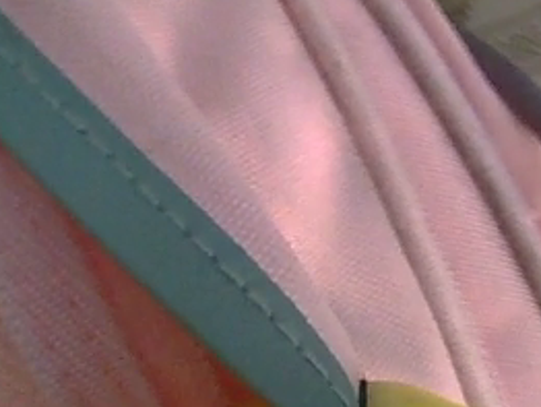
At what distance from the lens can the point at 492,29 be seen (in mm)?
779

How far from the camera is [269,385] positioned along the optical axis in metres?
0.078

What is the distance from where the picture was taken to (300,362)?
0.079 meters

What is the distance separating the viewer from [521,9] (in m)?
0.753

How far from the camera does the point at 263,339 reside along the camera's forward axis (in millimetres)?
79

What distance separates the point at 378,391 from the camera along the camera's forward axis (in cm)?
8.7
